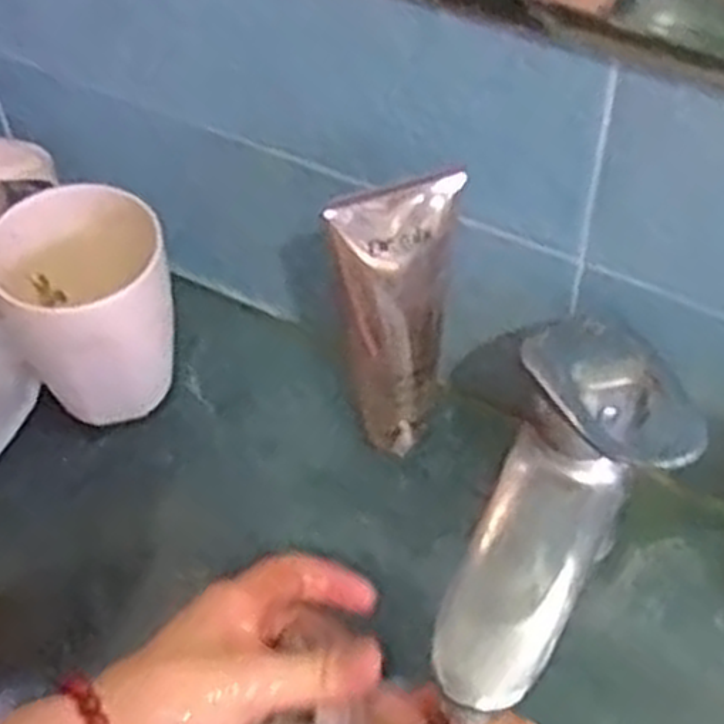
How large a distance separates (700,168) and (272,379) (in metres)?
0.258

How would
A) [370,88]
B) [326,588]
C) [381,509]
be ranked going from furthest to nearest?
1. [381,509]
2. [326,588]
3. [370,88]

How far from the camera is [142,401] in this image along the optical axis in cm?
57.5

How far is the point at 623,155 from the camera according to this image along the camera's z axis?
1.398 ft

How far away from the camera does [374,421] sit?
1.844 feet

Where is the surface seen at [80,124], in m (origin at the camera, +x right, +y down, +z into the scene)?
(-0.143, -0.121, 0.577)

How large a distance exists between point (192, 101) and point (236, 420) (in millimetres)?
161

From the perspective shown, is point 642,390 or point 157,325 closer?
point 642,390

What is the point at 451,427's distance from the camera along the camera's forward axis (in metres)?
0.573

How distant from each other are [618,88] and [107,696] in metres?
0.296

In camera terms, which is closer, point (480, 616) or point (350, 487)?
point (480, 616)

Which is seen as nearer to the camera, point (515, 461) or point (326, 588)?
point (515, 461)

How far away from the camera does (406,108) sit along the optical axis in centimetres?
46.2

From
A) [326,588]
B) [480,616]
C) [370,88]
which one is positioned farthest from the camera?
[326,588]

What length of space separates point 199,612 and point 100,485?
12.9cm

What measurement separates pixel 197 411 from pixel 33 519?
3.74 inches

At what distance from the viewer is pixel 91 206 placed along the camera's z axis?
21.26 inches

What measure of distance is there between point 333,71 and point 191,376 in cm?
19.4

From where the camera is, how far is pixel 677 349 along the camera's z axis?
18.89 inches

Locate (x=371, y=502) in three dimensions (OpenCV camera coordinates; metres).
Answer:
(0.005, 0.072, 0.572)

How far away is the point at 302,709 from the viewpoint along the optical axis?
44.4 cm

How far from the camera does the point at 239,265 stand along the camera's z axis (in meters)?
0.609

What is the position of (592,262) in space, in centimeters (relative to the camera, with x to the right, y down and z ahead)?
(9.8, -4.2, 47.2)
